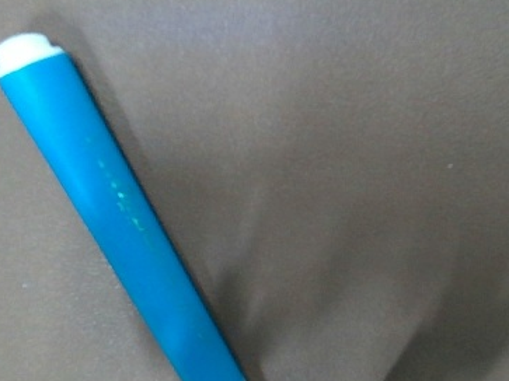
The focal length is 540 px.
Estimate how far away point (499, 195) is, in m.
0.130
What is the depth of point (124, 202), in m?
0.123
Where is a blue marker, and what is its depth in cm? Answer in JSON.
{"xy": [37, 76], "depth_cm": 10.8}
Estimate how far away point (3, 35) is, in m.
0.116
